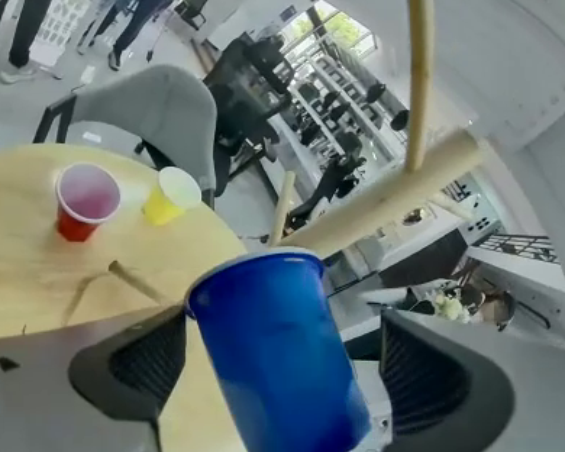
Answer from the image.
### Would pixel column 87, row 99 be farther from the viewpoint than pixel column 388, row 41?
no

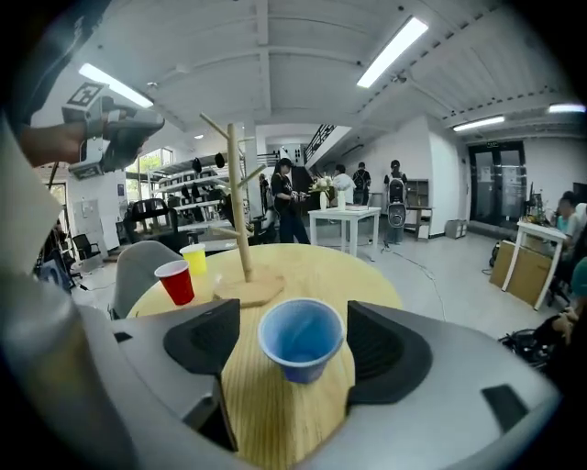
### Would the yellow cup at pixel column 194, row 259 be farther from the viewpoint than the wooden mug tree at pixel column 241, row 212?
yes

